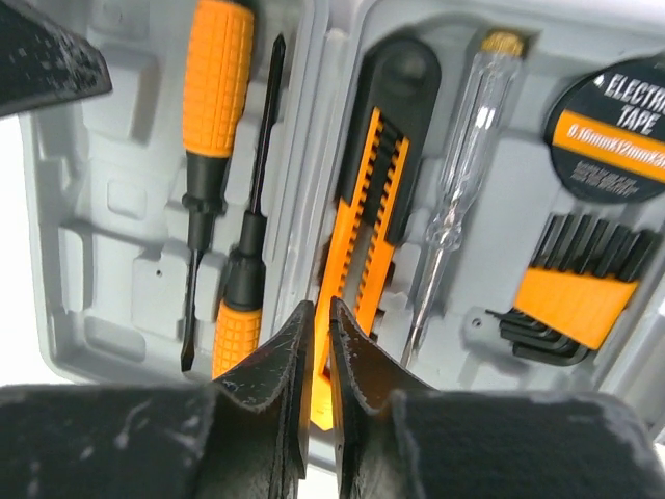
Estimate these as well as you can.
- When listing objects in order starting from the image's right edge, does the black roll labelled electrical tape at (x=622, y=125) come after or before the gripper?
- Before
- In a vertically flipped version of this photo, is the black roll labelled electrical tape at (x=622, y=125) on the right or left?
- Right
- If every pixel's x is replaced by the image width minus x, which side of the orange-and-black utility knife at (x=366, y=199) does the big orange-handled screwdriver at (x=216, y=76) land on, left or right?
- Right
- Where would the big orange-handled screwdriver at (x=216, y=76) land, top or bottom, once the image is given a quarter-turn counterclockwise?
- Bottom
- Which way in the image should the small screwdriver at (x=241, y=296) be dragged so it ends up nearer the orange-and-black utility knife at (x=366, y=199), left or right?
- Right
